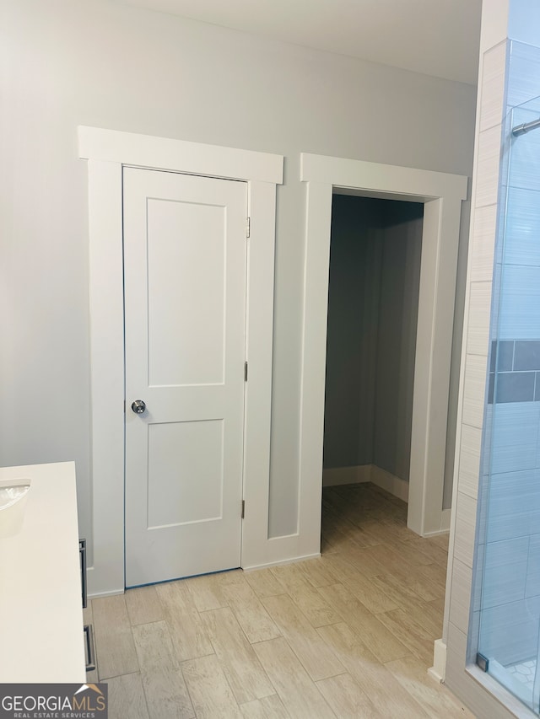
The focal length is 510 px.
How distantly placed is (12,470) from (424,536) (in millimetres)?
2428

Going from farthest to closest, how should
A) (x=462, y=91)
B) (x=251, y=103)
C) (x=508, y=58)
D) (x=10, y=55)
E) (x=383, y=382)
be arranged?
(x=383, y=382), (x=462, y=91), (x=251, y=103), (x=10, y=55), (x=508, y=58)

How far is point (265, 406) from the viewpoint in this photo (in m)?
2.69

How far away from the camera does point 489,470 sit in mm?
1760

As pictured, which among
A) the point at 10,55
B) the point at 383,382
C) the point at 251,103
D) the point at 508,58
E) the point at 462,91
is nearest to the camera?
the point at 508,58

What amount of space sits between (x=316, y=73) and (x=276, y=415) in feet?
5.81

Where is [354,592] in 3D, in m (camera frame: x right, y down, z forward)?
(0.42, 1.14, 2.52)

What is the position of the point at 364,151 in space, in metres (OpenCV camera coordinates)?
(0.51, -1.12, 2.76)

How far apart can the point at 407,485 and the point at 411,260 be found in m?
1.64

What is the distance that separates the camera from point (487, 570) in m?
1.79

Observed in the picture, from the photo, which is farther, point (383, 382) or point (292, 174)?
point (383, 382)

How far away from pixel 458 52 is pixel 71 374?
2.46 metres

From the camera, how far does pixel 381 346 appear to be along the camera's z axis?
405 cm

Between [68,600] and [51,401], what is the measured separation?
4.92 feet

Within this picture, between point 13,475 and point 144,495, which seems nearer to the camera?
point 13,475

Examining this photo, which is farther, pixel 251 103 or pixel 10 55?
pixel 251 103

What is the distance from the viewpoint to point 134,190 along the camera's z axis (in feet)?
7.67

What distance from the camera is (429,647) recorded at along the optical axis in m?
2.12

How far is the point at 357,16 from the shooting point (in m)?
2.28

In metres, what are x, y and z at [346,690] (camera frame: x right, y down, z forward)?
(0.28, 1.21, 1.87)

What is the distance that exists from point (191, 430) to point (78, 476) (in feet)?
1.84

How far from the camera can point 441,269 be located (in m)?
3.04

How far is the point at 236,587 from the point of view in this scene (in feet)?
8.38
